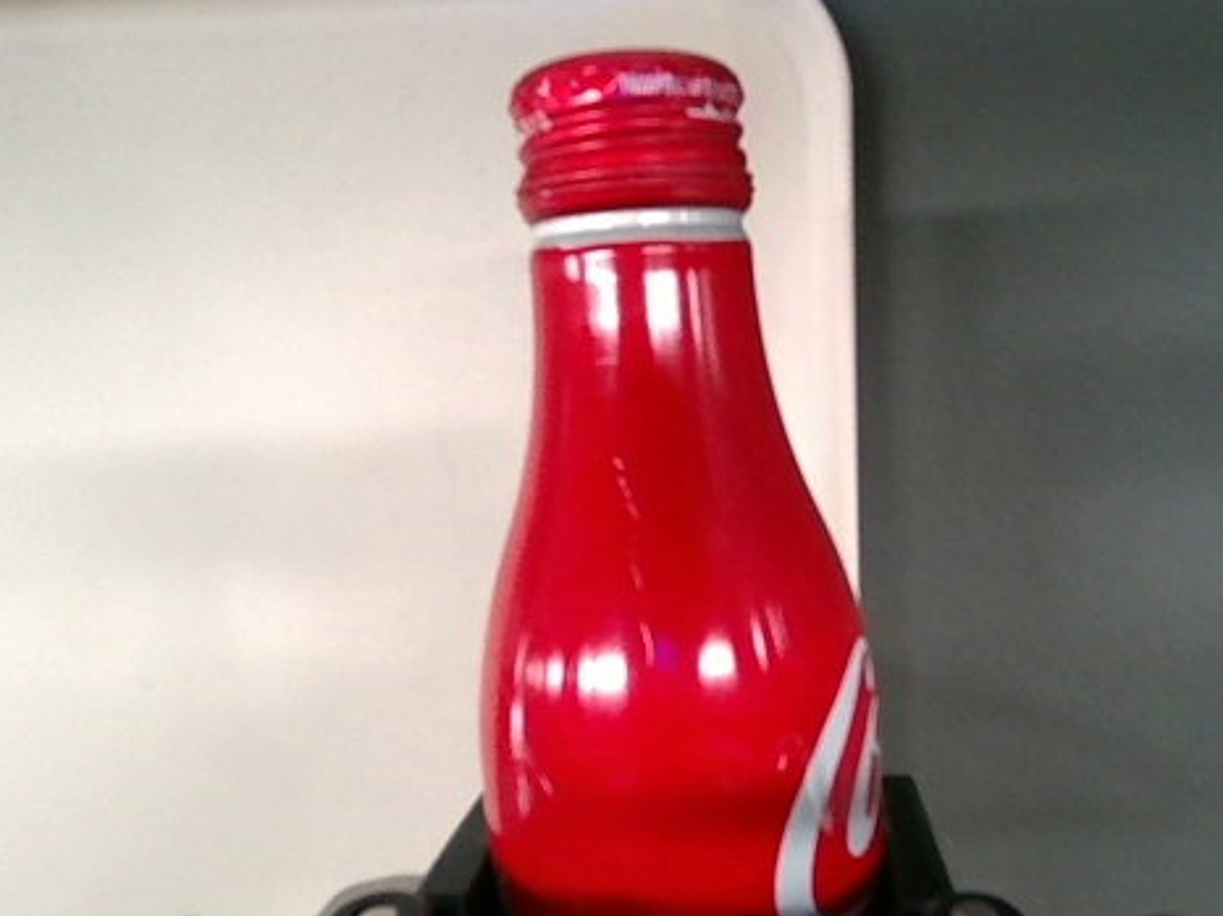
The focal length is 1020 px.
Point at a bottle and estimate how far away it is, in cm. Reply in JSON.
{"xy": [681, 762], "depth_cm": 10.8}
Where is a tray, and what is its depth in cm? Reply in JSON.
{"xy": [221, 350], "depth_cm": 23.4}
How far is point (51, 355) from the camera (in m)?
0.237
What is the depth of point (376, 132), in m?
0.223
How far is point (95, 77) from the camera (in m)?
0.225
